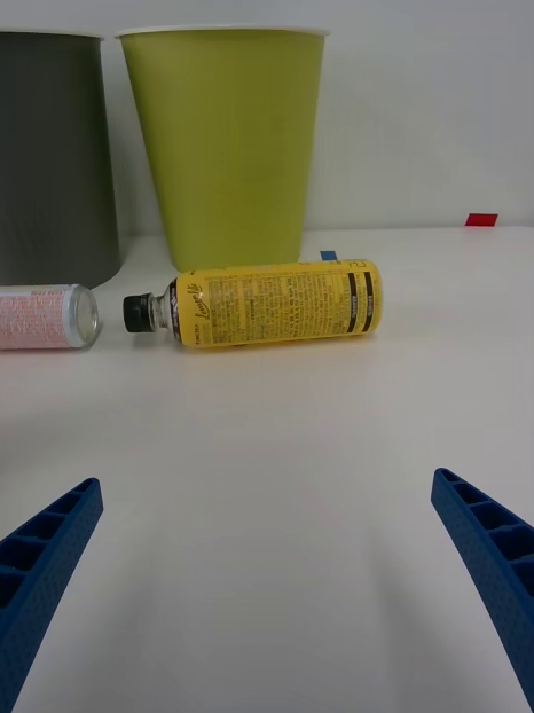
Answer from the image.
1. In this picture, how far from the camera is the table at column 271, row 448?
roughly 0.283 m
2. am i right that the yellow bottle at column 275, row 303 is further from camera than the light green bin at column 225, row 136
Return a boolean.
false
3. Camera-to-spot at pixel column 527, row 496 range?
roughly 0.249 m
